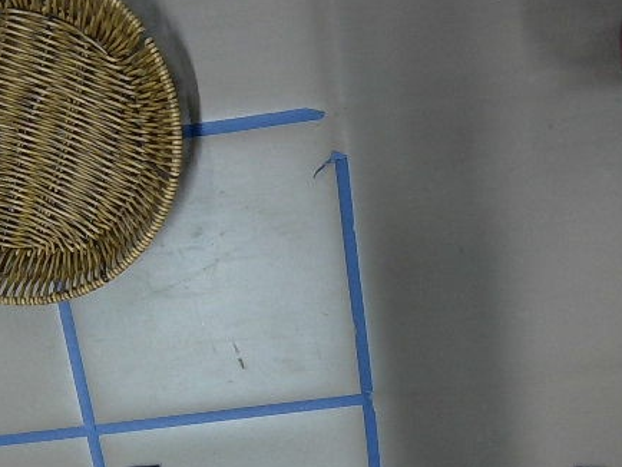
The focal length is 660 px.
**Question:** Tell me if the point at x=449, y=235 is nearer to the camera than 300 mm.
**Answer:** no

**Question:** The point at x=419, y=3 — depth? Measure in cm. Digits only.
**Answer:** 49.4

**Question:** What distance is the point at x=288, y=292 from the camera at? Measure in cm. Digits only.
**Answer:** 53.2

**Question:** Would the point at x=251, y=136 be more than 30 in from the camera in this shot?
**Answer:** no

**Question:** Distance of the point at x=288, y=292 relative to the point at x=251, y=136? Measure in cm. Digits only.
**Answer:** 12.7

